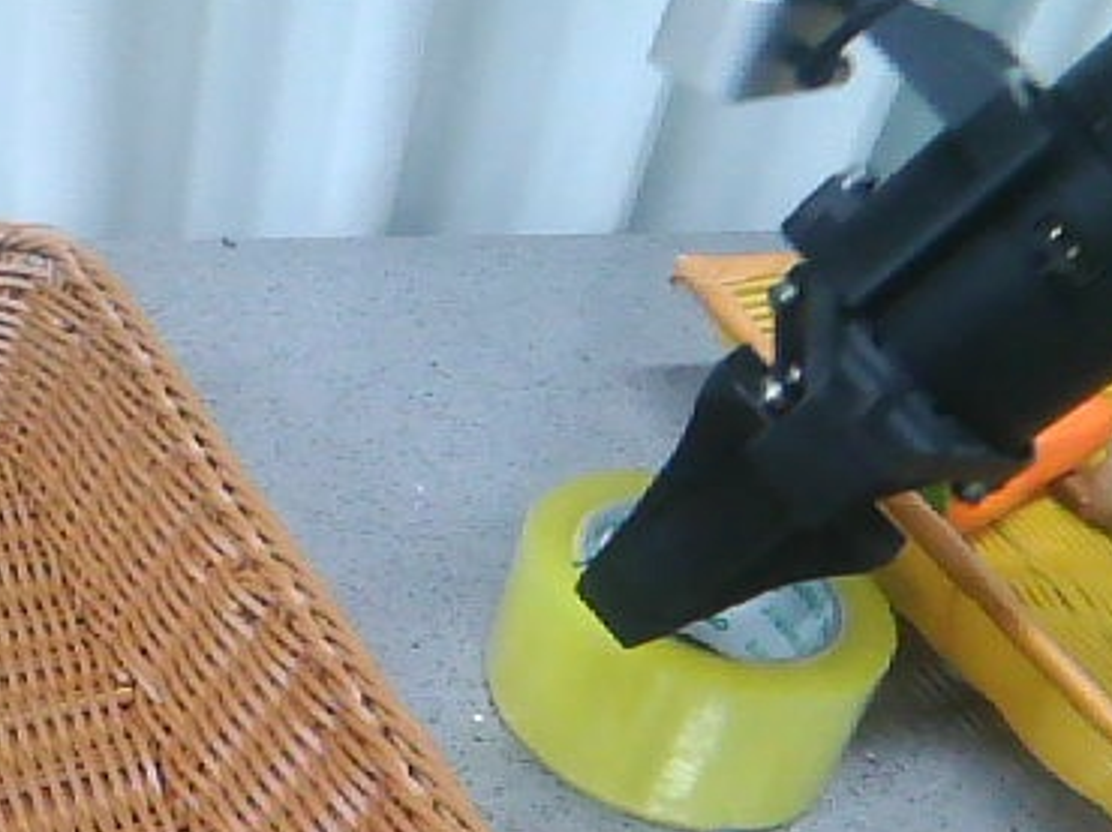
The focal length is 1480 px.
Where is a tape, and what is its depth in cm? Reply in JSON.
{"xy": [719, 728], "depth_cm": 39.9}
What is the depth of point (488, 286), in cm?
65.0
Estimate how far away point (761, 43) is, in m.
0.308
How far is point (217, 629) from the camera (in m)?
0.380
